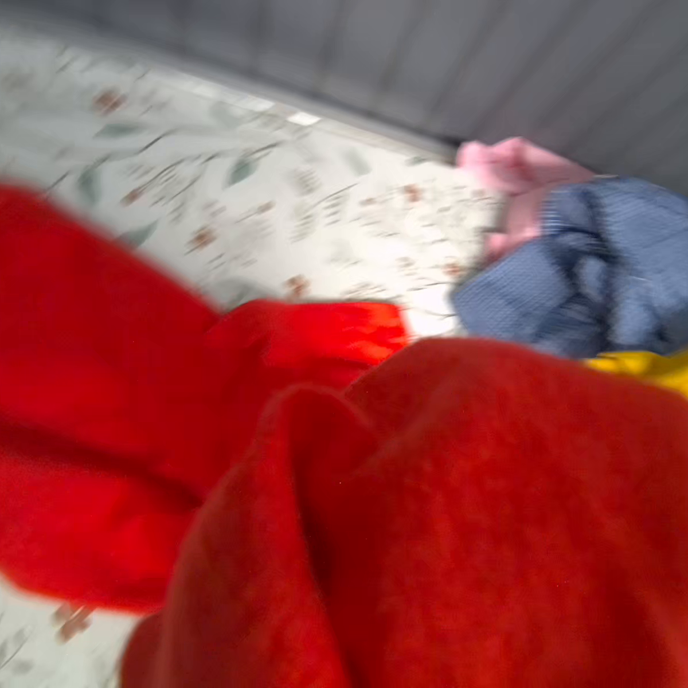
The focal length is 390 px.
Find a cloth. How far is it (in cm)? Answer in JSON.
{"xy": [633, 278], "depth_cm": 29.5}
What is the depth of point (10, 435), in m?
0.196
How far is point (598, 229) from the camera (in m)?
0.311
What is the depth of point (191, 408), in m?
0.234
